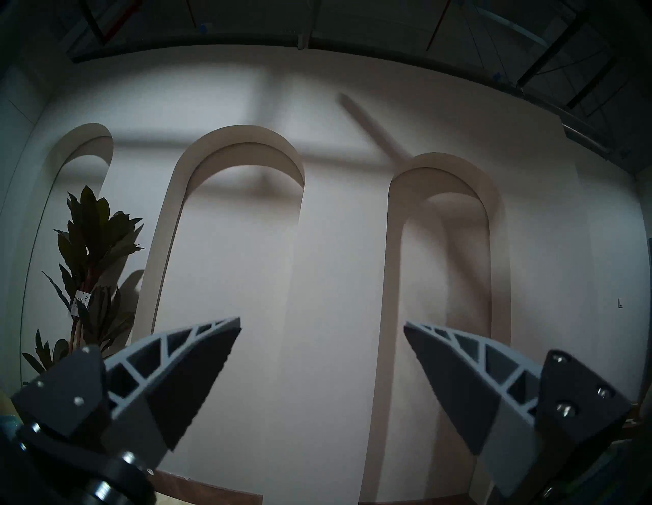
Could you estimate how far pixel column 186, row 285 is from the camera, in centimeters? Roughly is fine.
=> 145 centimeters.
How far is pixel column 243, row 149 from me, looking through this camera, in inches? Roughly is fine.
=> 66 inches.
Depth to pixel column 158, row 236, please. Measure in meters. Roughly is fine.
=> 1.34 meters.
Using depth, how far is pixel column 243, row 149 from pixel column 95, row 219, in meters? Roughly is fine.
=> 1.01 meters.
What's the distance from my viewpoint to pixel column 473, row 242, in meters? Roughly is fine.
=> 1.63 meters.
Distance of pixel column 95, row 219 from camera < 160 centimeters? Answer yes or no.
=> Yes.
